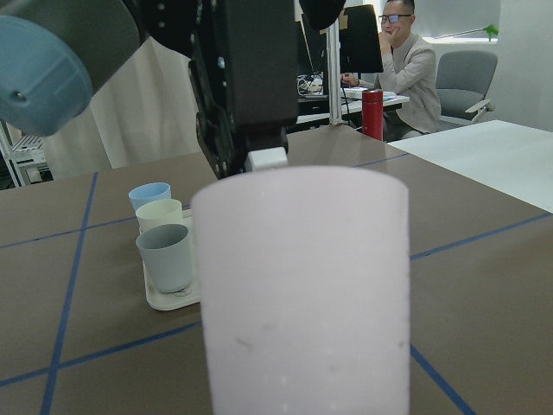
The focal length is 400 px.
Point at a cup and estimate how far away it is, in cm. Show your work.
Pixel: (174, 248)
Edges: (157, 226), (183, 288)
Size in pixels = sqrt((183 - 157)^2 + (288 - 226)^2) = 67 px
True size: about 10.0 cm
Depth = focal length * true size / size in pixels = 400 * 10.0 / 67 = 59.7 cm
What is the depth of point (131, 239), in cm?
76.6
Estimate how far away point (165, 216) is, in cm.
64.8
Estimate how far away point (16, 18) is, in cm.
24.6
